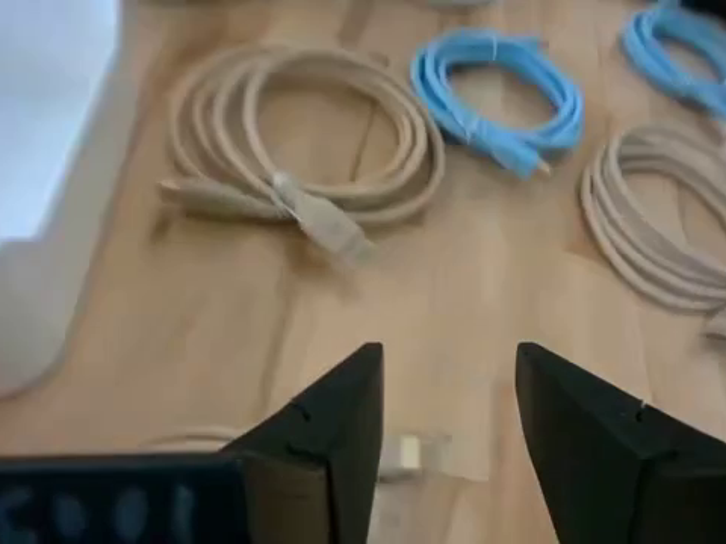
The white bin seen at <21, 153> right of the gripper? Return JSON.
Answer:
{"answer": false}
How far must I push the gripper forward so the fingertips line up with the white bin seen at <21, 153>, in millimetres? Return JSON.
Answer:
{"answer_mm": 150}
